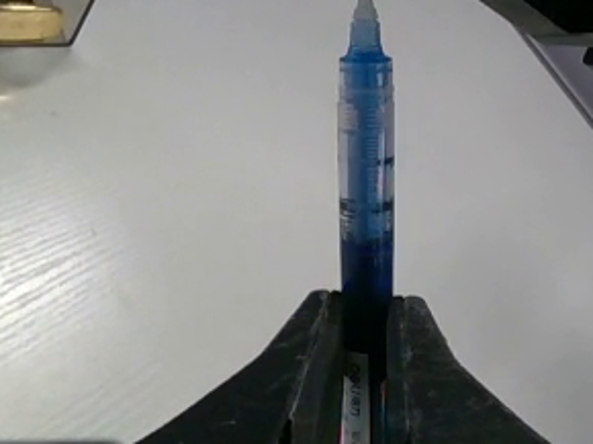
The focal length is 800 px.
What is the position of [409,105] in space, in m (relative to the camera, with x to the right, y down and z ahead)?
(0.081, -0.083, 0.565)

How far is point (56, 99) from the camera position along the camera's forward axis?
424 mm

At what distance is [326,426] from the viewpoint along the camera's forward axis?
0.097m

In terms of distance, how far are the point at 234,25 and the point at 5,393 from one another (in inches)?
10.71

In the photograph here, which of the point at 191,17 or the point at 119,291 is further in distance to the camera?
the point at 191,17

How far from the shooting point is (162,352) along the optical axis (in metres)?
0.384

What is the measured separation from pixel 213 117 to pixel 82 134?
0.078 metres

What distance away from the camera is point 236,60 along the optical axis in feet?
1.646

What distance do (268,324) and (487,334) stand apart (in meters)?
0.154

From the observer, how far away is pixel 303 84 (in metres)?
0.521

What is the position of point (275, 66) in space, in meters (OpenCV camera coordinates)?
(-0.013, -0.099, 0.517)

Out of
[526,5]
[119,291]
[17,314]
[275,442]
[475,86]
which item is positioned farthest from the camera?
[475,86]

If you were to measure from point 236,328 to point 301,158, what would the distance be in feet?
0.413

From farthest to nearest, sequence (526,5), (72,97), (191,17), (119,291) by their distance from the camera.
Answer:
(191,17)
(72,97)
(119,291)
(526,5)

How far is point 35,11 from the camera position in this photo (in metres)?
0.392

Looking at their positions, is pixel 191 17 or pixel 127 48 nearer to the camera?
pixel 127 48

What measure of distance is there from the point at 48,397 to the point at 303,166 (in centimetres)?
20.5

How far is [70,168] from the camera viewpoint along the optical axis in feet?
1.339

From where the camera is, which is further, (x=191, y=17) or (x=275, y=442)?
(x=191, y=17)

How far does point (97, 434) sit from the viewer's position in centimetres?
35.1

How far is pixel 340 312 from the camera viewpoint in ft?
0.437

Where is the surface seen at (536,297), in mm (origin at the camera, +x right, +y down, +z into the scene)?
(165, 52, 535)

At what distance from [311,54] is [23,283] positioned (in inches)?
10.07
